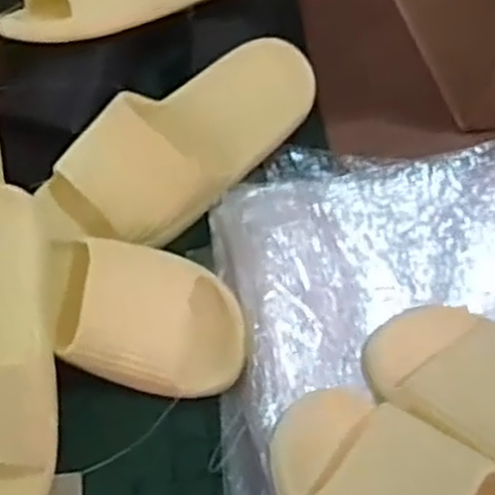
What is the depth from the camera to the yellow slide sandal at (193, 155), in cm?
66.4
